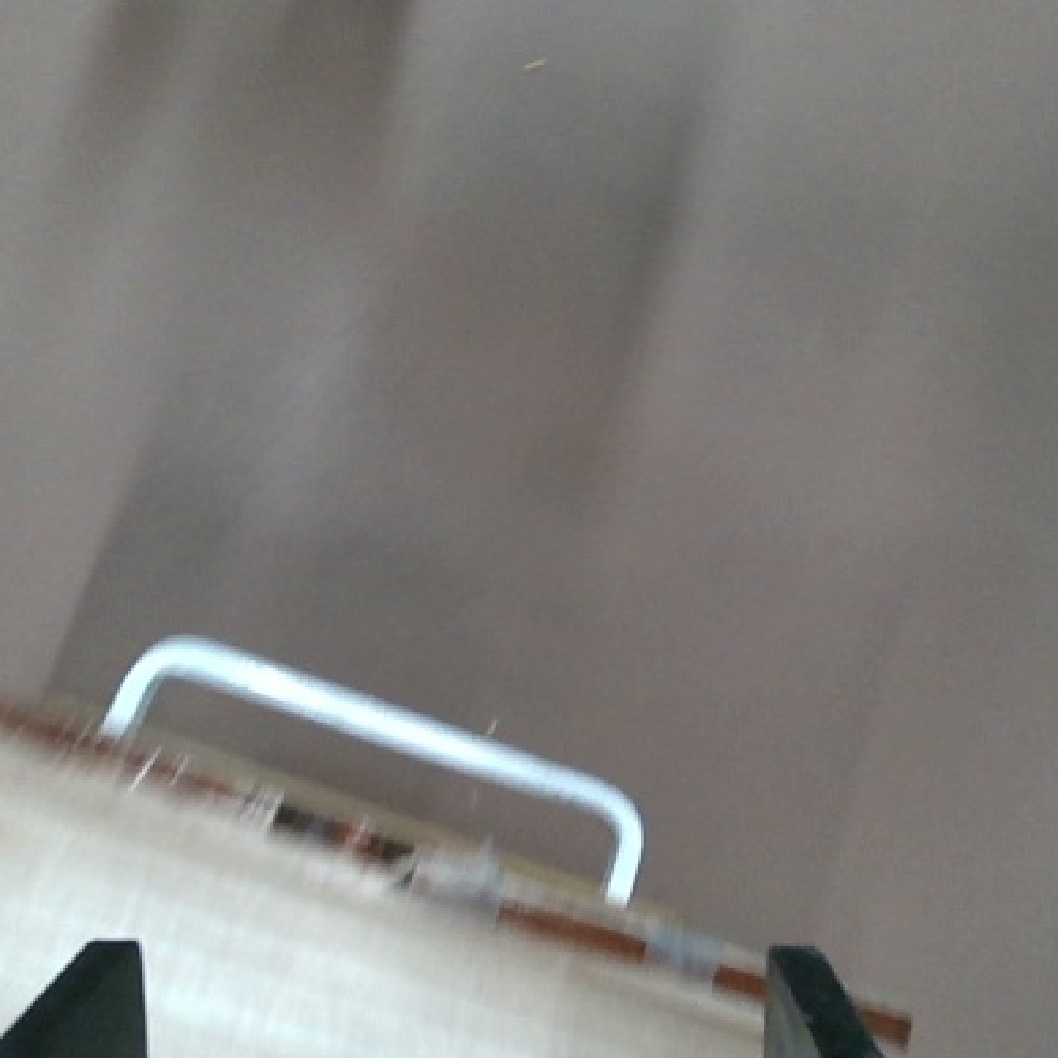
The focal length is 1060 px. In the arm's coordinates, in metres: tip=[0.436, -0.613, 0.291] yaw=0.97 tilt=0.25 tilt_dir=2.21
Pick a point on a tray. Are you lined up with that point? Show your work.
Tray: at (268, 985)
Where the gripper would land: (448, 895)
Error right in the image ≈ -0.058 m
Error up in the image ≈ -0.035 m
Image right, in the arm's axes = (cos(yaw), sin(yaw)) = (cos(0.97), sin(0.97)) = (0.565, 0.825)
Image up, in the arm's axes = (-sin(yaw), cos(yaw)) = (-0.825, 0.565)
Move = error right × image right + error up × image up = -0.058 × (0.565, 0.825) + (-0.035) × (-0.825, 0.565) = (-0.004, -0.068) m
Target = tip + move = (0.436, -0.613) + (-0.004, -0.068) = (0.432, -0.681) m
Length of the move = √((-0.004)² + (-0.068)²) = 0.068 m
Lined up (within 0.02 m)? 0.068 ≥ 0.02, so no
